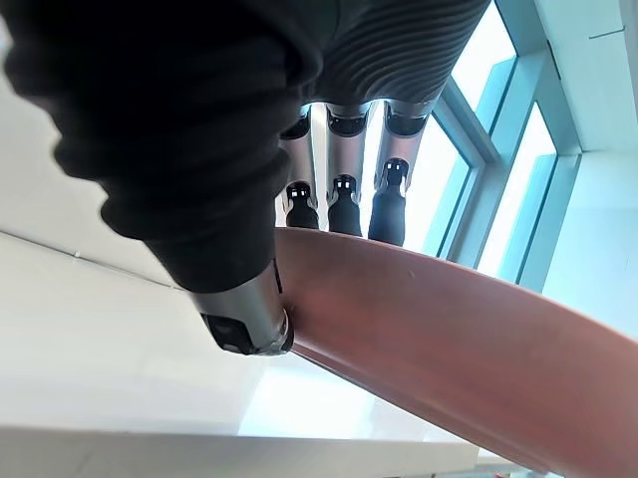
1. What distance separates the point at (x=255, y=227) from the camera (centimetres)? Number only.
6.1
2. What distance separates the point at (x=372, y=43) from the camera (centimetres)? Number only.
6.8
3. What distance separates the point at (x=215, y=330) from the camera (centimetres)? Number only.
8.2
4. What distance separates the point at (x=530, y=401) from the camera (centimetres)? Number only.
7.4
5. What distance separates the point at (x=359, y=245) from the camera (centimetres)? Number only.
9.9
